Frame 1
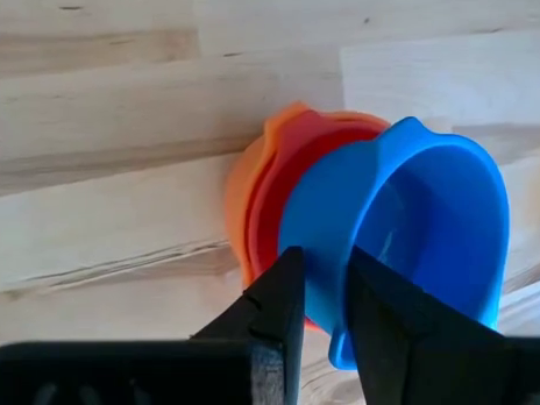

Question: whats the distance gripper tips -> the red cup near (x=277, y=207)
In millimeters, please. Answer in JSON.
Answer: {"result_mm": 26}

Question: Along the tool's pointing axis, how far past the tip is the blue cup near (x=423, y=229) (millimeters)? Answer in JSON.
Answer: {"result_mm": 36}

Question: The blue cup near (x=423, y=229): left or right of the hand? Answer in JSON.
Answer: {"result": "right"}

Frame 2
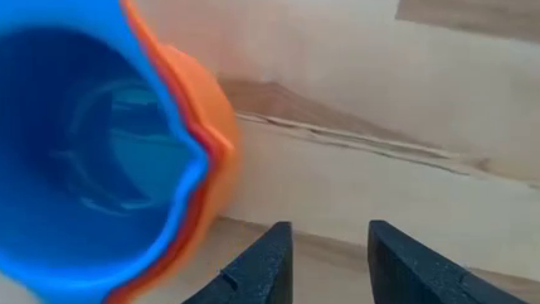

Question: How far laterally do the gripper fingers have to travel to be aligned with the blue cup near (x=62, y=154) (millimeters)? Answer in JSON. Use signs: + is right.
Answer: {"right_mm": -100}

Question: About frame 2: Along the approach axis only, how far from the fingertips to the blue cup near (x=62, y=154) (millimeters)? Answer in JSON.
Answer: {"result_mm": 51}

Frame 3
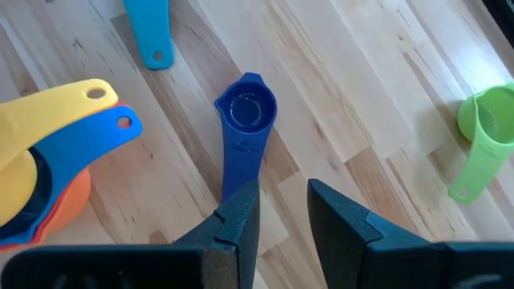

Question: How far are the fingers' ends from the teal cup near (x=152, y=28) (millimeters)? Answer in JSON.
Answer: {"result_mm": 222}

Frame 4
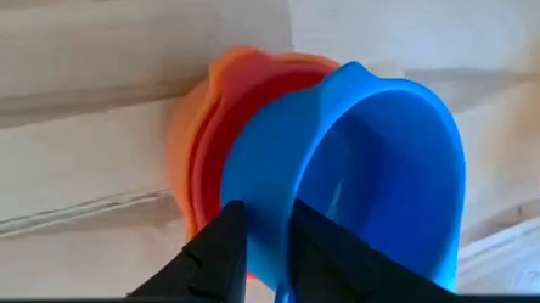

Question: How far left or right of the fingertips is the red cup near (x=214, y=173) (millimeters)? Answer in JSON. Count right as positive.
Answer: {"right_mm": -16}

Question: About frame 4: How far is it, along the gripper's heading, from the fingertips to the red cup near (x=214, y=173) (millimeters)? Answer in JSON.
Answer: {"result_mm": 18}

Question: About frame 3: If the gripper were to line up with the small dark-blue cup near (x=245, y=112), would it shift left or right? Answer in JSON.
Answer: {"result": "left"}

